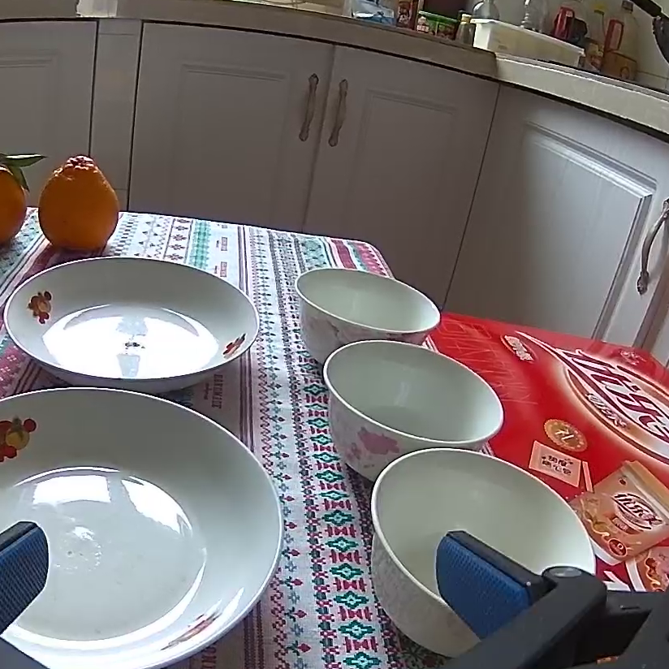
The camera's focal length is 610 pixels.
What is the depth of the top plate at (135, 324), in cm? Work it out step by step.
Actual size ≈ 18.1 cm
Edges: (4, 309), (255, 337)
Size in the image = sqrt((255 - 4)^2 + (337 - 309)^2) = 253 px
Distance from the camera = focal length * actual size / size in the image = 610 * 18.1 / 253 = 43.6 cm
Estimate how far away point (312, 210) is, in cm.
126.8
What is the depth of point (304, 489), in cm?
34.2
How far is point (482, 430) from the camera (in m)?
0.342
